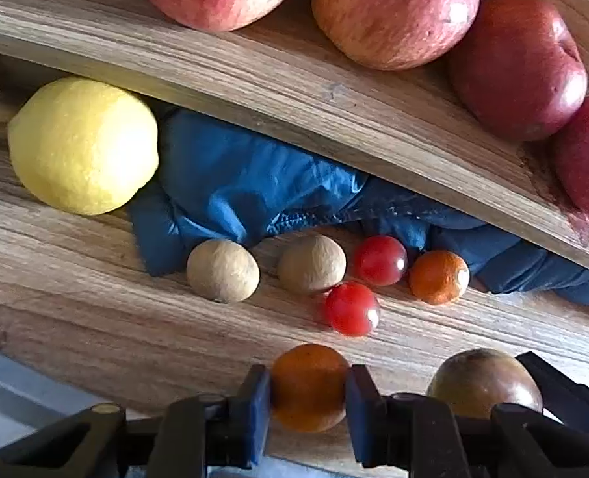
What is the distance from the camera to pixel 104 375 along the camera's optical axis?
17.6 centimetres

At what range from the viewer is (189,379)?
188 millimetres

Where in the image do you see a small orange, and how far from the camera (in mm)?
[308,385], 137 mm

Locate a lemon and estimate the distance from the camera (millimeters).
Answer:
(82, 145), 164 millimeters

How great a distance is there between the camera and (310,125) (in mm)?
178

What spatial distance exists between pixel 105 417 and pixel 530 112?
19.9 centimetres

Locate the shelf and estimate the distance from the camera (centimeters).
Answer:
[237,70], 17.5 centimeters

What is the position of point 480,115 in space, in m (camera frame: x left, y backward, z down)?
(-0.086, -0.208, -0.058)

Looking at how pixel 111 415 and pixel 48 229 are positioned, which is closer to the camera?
pixel 111 415

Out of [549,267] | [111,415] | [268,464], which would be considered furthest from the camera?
[549,267]

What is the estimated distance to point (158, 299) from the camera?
19.7cm

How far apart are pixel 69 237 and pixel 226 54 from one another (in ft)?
0.33

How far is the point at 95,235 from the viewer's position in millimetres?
197

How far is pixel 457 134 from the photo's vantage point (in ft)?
0.68

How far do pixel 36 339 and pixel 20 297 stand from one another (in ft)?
0.06

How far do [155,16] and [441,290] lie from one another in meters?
0.18

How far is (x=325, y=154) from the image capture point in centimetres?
18.9

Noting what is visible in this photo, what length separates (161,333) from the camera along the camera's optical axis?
0.19m

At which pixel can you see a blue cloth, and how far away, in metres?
[237,181], 0.190 metres

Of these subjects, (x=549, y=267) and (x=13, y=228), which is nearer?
(x=13, y=228)

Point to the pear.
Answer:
(485, 383)

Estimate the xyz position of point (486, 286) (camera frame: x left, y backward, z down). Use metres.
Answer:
(-0.112, -0.265, 0.027)
